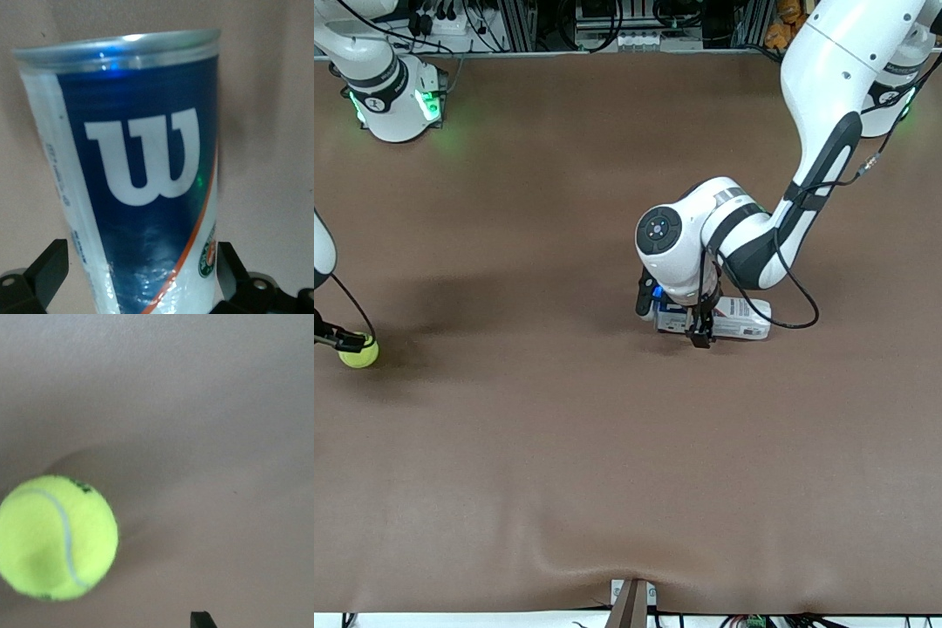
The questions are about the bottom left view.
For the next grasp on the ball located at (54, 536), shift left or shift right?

It's left for the ball located at (54, 536).

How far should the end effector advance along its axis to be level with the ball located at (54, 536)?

2.1 centimeters or so.

